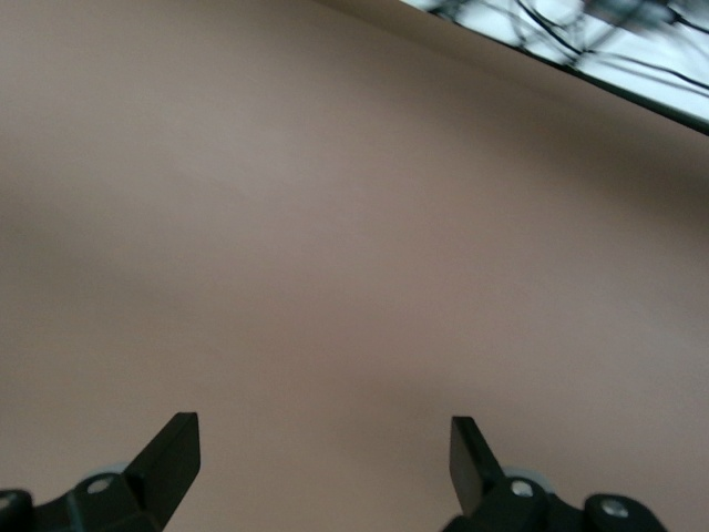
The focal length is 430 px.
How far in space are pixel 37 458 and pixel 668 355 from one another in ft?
2.566

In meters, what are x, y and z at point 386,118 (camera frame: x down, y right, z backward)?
(-0.183, 0.035, -0.523)

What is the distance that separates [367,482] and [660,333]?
393mm

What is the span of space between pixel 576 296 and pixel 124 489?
51.4 centimetres

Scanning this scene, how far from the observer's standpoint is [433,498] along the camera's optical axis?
0.510 m

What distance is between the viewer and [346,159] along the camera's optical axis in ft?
1.718

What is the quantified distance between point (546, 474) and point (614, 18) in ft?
1.727

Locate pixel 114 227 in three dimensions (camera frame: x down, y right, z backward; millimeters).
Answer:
(-50, -305, -536)

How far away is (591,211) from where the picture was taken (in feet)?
1.674

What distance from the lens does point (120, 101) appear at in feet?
1.770

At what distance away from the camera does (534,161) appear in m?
0.514

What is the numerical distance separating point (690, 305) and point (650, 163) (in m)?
0.175

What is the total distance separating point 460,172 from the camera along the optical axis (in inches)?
20.37

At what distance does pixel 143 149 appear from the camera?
53.7 cm

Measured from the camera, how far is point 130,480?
0.370 feet

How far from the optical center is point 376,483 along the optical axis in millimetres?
514

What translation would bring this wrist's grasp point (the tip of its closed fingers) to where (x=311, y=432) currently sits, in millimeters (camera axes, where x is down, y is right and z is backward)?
(140, -44, -355)

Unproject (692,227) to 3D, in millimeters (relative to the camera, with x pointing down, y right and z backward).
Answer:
(-48, 399, -505)

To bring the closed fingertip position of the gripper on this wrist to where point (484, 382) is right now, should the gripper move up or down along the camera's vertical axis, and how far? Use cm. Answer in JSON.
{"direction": "down", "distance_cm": 7.8}

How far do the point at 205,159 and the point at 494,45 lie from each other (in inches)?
14.99

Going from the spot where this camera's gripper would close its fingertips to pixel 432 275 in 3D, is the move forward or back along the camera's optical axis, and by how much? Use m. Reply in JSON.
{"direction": "forward", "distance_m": 0.353}

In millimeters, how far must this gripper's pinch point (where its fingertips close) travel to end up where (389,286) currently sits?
360

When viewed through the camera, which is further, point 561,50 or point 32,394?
point 32,394

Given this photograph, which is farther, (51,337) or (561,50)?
(51,337)
